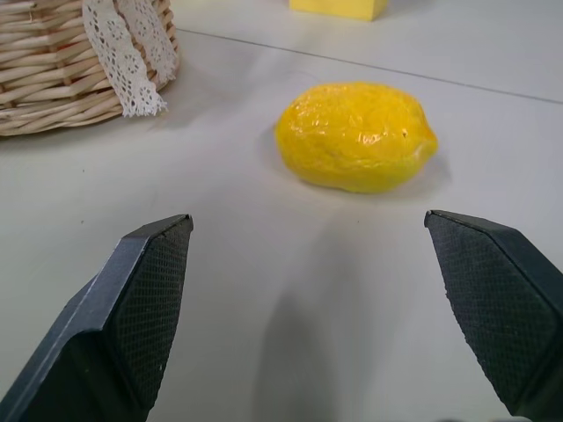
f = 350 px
In camera coordinates, the lemon has a depth of 155 mm.
Edge to edge, the lemon spans 77 mm.
